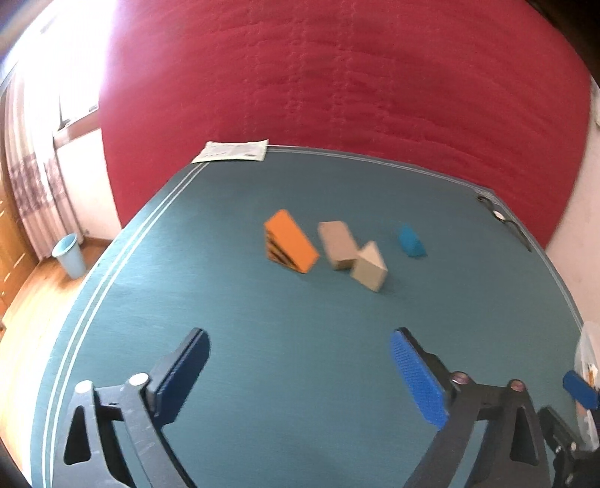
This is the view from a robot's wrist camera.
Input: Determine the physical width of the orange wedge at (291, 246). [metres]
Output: about 0.040 m
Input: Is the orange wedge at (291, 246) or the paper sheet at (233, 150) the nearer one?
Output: the orange wedge
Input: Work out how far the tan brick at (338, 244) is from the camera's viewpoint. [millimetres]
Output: about 225 mm
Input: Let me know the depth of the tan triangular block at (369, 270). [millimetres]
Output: about 193 mm
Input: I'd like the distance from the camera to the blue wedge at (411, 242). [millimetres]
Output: about 234 mm
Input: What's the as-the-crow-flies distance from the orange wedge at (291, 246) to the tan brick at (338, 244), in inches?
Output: about 1.9 in
